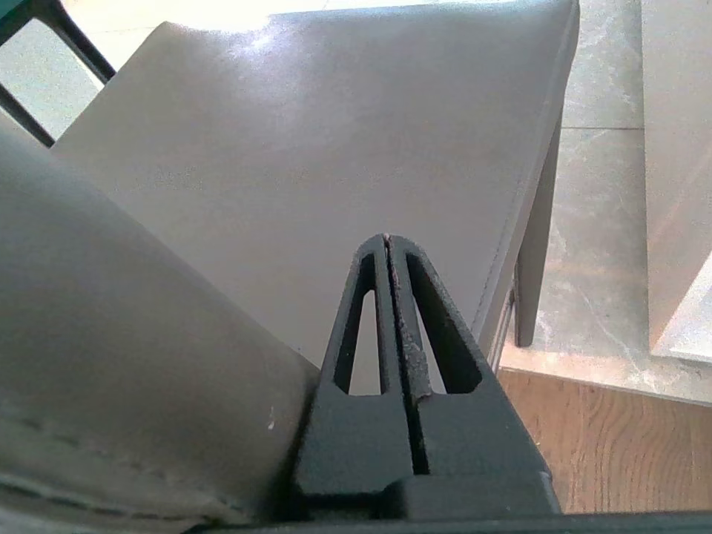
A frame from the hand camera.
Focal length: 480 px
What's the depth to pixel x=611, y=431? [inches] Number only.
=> 27.4
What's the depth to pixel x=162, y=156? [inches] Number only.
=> 13.9
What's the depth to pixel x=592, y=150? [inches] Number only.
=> 39.7
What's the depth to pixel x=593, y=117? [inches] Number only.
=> 41.8
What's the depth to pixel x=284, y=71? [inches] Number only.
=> 14.6
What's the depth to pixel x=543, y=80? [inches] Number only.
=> 11.8
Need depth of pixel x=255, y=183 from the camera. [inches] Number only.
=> 12.2
